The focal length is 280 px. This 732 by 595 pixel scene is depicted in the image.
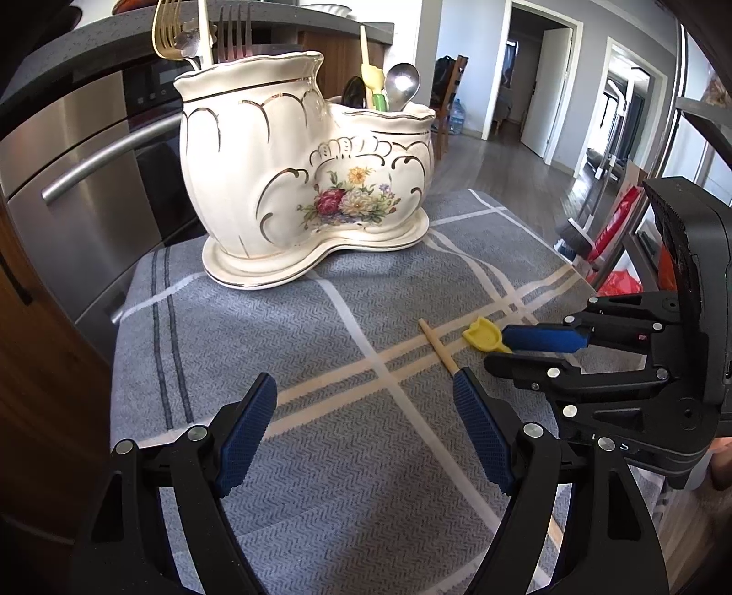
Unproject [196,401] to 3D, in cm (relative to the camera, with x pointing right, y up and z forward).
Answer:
(-9.8, -5.7, 13.3)

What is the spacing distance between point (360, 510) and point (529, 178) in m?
2.639

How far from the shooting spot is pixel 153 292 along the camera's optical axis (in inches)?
7.17

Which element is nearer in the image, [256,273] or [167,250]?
[256,273]

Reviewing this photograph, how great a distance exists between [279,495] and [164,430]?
0.077 metres

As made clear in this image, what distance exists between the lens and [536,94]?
8.191ft

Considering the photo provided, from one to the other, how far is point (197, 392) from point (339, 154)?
0.160 metres

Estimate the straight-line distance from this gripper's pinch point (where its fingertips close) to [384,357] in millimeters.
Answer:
38

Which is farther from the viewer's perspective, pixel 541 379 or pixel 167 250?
pixel 167 250

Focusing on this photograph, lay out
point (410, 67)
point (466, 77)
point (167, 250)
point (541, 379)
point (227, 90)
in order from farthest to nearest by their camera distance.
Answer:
point (466, 77) > point (167, 250) > point (410, 67) > point (541, 379) > point (227, 90)

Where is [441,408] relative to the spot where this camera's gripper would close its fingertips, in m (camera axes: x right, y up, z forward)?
(0.042, -0.024, 0.015)

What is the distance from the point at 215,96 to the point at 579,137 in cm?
375.5

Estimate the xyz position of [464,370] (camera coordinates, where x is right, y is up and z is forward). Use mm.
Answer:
(40, -27, 108)

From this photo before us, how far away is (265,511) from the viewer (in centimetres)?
10.0

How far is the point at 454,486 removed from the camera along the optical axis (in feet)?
0.377

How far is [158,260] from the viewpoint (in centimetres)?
20.4

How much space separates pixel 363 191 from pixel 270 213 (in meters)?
0.059

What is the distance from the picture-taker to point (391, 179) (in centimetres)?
16.1

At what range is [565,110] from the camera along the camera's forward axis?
2.015m

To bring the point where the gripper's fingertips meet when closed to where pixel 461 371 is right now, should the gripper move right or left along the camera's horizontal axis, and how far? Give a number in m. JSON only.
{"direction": "right", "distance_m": 0.039}

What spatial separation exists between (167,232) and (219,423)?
16.80 inches

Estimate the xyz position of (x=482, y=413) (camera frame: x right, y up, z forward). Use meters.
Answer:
(0.039, -0.037, 0.084)

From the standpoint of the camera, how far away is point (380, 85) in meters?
0.173

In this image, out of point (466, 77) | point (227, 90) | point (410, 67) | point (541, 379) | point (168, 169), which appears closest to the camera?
point (227, 90)

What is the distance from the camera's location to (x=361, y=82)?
16.5 centimetres

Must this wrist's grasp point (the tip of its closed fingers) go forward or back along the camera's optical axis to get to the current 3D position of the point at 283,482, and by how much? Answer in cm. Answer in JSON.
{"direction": "back", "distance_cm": 1.9}
